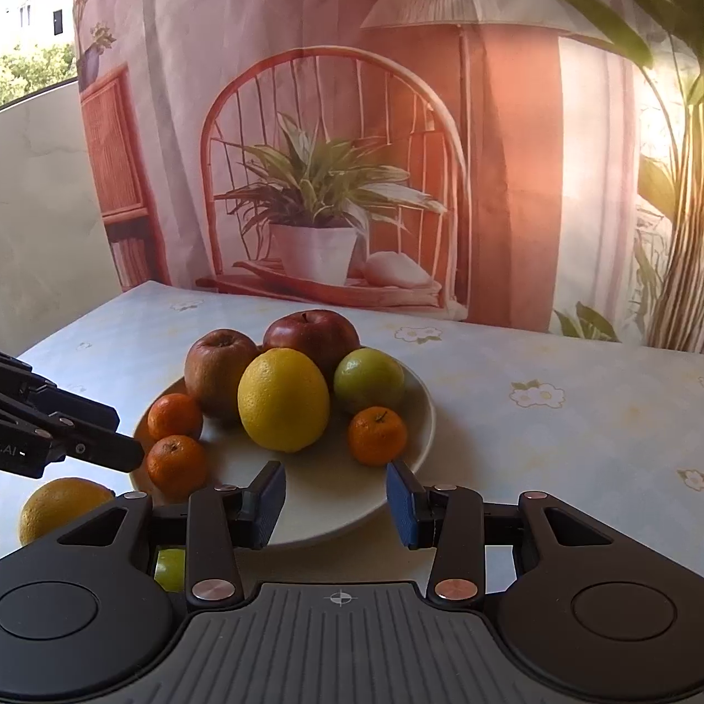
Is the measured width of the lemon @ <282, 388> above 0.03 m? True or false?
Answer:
true
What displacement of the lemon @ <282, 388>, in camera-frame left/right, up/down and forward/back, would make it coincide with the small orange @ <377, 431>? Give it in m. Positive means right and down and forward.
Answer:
[0.053, 0.024, 0.002]
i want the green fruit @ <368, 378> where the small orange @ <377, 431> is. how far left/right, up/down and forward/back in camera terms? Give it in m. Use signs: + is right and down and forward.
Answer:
[0.003, 0.029, -0.023]
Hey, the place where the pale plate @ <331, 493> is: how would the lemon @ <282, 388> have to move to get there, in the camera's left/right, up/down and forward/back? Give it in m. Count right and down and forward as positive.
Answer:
[0.027, 0.059, -0.004]
